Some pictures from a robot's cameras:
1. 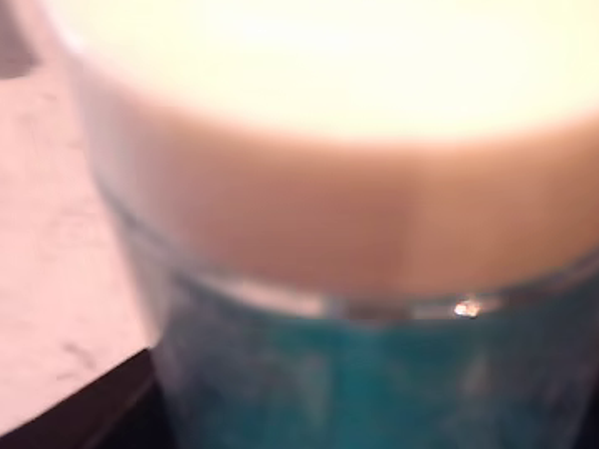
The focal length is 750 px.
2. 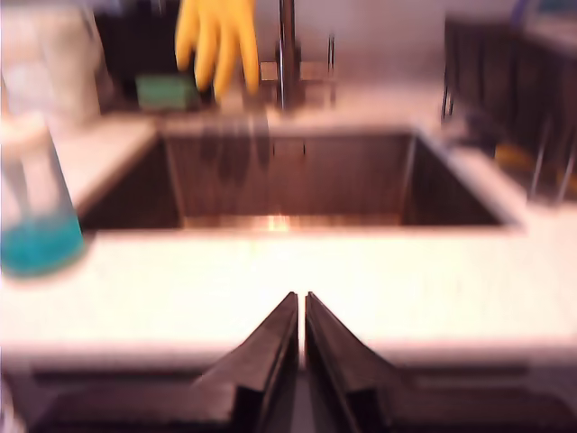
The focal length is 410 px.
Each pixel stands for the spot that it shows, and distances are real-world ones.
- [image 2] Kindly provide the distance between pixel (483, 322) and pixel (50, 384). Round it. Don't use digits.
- twenty-eight centimetres
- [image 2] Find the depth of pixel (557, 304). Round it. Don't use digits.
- twenty-nine centimetres
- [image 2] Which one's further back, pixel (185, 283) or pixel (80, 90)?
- pixel (80, 90)
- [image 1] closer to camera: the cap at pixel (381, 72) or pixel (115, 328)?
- the cap at pixel (381, 72)
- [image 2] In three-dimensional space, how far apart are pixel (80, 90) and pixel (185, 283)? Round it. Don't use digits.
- forty-seven centimetres
